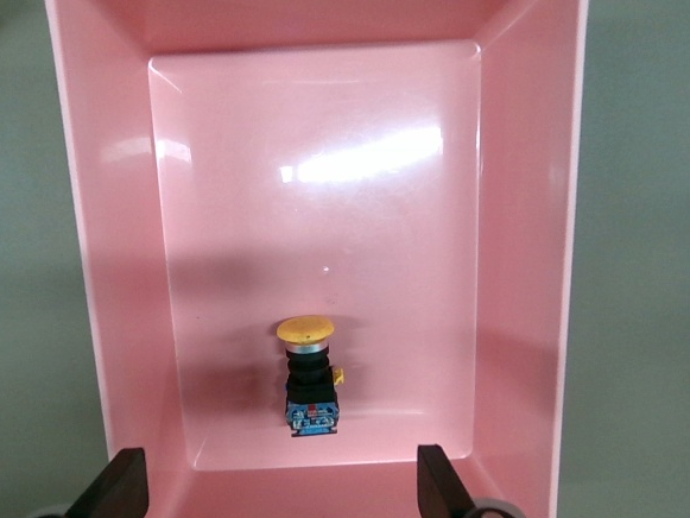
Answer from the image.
> How far forward along the tool axis does the button sit relative to the gripper's fingertips in inches?
Estimated 5.6 inches.
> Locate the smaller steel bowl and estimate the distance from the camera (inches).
I'd need a view that shows the smaller steel bowl, and this one doesn't.
